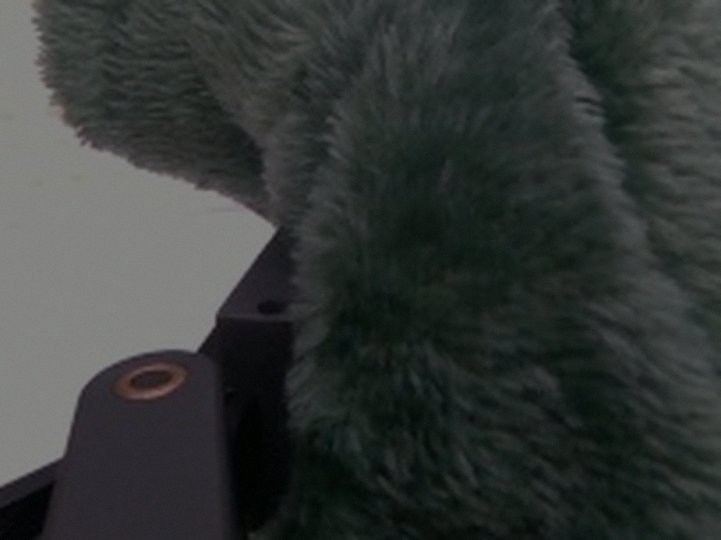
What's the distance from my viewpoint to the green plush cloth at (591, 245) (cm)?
6.3
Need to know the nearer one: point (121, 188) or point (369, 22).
point (369, 22)
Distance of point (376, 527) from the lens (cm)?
6.8
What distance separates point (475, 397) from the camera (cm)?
6.5
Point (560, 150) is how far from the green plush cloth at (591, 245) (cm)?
0.9
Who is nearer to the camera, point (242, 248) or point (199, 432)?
point (199, 432)
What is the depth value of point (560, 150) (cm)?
6.4
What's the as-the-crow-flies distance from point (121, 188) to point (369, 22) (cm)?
27.0
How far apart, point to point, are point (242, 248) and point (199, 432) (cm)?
24.4
